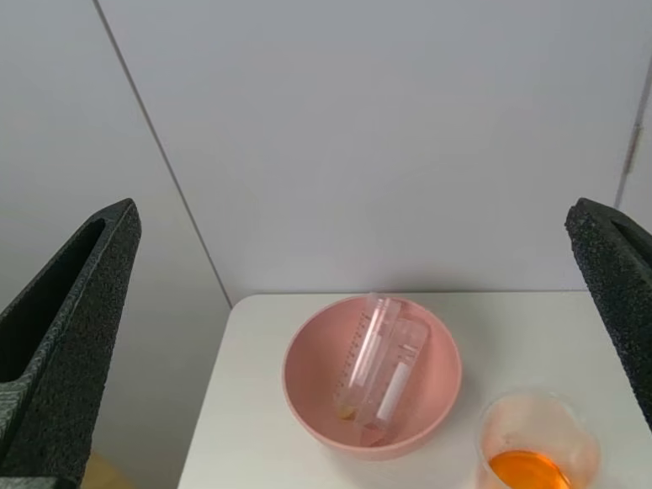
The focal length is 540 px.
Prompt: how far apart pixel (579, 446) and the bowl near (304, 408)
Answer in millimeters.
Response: Close to 218mm.

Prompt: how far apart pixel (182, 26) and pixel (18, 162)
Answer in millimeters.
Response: Close to 225mm.

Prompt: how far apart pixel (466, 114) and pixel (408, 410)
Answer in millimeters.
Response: Close to 263mm.

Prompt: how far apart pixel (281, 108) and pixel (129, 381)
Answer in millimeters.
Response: Close to 553mm.

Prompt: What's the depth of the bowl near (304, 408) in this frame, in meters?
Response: Depth: 0.478m.

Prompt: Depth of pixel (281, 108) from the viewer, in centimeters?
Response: Around 44.5cm.

